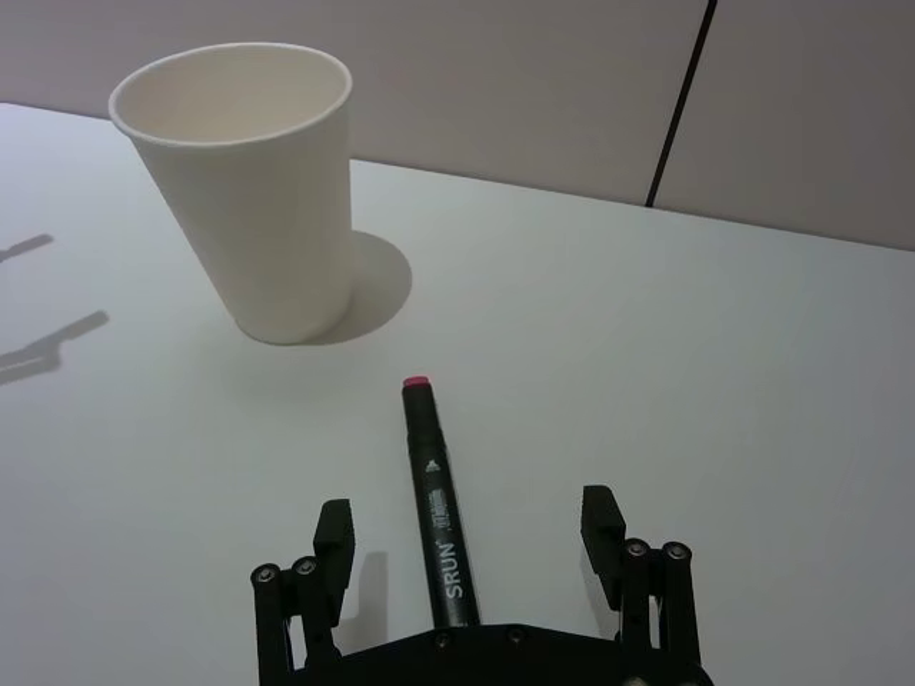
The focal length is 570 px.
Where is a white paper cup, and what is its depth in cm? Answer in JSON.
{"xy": [255, 190], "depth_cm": 20.0}
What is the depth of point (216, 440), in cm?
24.1
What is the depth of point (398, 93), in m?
0.343
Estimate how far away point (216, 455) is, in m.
0.237
